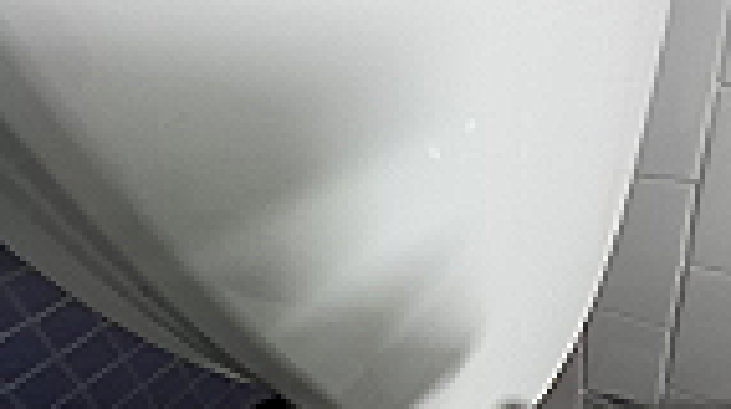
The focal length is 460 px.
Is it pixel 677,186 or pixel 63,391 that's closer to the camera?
It's pixel 677,186.
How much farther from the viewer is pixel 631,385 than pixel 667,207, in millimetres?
by 98 mm
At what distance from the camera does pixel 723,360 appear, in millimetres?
Looks like 421 mm.
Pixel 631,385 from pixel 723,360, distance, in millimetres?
Around 101 mm, point to point.
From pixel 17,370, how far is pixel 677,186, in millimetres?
About 651 mm, straight-line.
